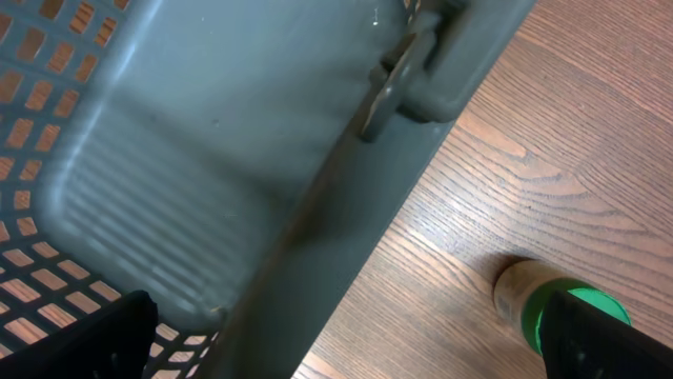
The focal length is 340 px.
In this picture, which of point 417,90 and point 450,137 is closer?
point 417,90

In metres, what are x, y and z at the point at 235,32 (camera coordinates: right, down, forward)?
(-0.093, -0.146, 0.313)

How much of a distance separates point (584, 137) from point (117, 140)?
0.44 metres

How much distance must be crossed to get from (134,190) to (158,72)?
0.12 meters

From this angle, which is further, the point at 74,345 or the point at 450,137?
the point at 450,137

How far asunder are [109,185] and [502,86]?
0.39 meters

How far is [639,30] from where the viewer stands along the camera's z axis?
308mm

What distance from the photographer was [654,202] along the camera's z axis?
0.31 meters

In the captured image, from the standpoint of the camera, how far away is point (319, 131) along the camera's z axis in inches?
12.43

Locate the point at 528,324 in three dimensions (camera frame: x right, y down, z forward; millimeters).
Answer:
(140, 98, 247)

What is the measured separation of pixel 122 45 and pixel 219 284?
0.794 ft

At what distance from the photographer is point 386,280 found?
337 millimetres

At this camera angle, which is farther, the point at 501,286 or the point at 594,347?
the point at 501,286

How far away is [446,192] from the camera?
0.33m

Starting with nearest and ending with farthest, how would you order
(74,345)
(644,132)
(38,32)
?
(74,345) < (38,32) < (644,132)

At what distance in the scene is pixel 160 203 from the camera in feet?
1.08

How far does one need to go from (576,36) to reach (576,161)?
0.12 m

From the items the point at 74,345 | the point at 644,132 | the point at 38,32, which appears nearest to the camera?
the point at 74,345

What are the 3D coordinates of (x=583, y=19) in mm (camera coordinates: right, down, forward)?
(228, -158, 312)

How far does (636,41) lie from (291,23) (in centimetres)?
31.5

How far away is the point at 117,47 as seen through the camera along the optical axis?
31.3 centimetres

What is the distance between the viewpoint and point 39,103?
0.923ft

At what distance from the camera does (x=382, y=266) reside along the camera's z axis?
33.6 cm
